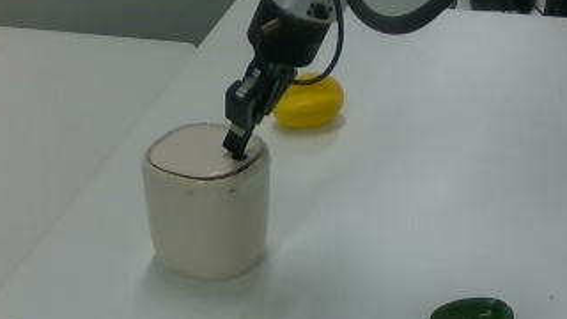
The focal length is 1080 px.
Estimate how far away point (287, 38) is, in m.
1.060
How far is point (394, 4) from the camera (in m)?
0.906
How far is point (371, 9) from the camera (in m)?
0.920
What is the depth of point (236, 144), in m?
1.162
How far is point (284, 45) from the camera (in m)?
1.065
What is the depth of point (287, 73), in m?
1.124
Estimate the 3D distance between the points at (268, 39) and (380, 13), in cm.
17.2
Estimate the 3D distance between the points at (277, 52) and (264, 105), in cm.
6.9
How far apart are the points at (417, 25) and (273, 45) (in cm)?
18.2
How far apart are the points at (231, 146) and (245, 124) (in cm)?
4.9
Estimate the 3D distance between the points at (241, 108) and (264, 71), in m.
0.044
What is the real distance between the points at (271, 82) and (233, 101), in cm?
4.7
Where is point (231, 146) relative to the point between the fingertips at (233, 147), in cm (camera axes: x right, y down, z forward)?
-0.3, 0.0, -1.5
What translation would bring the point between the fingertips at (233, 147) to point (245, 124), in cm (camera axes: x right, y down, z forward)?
1.0, -1.6, -6.0
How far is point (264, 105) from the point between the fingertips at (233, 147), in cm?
7.7
